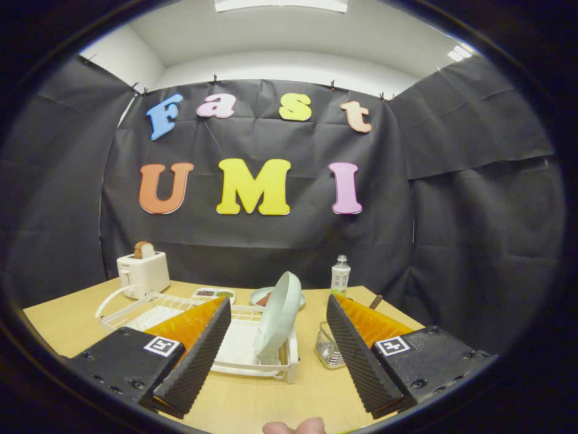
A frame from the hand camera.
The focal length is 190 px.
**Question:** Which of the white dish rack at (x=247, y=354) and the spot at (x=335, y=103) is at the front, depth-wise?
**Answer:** white dish rack at (x=247, y=354)

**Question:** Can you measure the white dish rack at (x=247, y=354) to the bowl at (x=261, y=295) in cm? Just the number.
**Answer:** 39.7

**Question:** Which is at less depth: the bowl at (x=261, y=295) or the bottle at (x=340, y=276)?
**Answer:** bottle

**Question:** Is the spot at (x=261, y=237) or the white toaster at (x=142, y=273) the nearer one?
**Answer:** white toaster at (x=142, y=273)

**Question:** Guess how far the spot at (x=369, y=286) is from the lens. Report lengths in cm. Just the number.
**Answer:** 95.5

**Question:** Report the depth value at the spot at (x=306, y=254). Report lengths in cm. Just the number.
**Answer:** 92.8

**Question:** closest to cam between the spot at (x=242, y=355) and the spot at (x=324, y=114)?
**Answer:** spot at (x=242, y=355)

